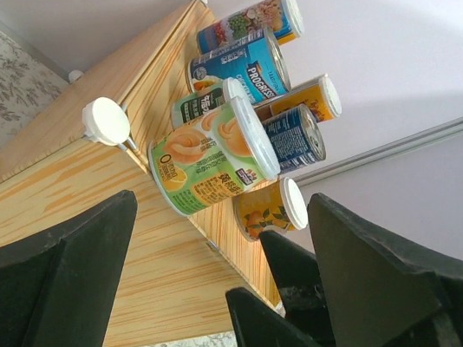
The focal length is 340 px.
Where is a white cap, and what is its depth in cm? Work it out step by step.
Location: (104, 119)
Edge pixels: (100, 97), (110, 144)
Size in pixels = sqrt((110 - 100)^2 + (144 - 97)^2) = 48 px
Actual size ≈ 3.6 cm
Distance = focal length * actual size / size in pixels = 340 * 3.6 / 48 = 25.5 cm
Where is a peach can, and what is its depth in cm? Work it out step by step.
Location: (275, 206)
Edge pixels: (236, 217), (303, 200)
Size in pixels = sqrt((303 - 236)^2 + (217 - 200)^2) = 69 px
Actual size ≈ 8.9 cm
Distance = focal length * actual size / size in pixels = 340 * 8.9 / 69 = 43.9 cm
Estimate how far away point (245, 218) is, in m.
0.415
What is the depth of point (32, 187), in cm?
29.4
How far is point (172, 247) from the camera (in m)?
0.325
